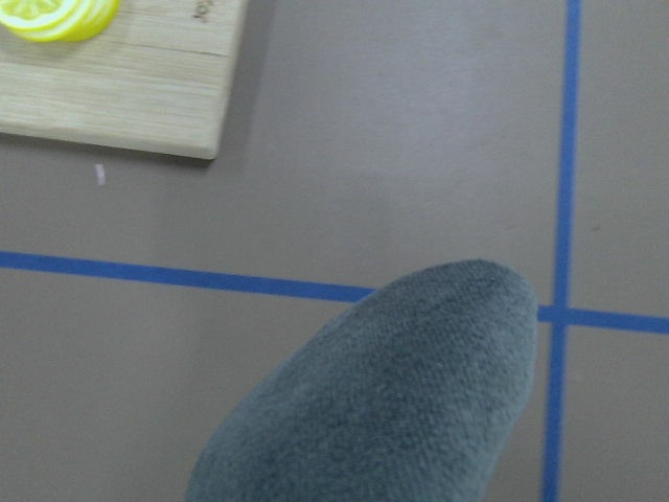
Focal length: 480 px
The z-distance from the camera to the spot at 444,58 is 327 mm.
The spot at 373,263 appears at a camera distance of 305 mm.
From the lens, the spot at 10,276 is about 302 mm away.
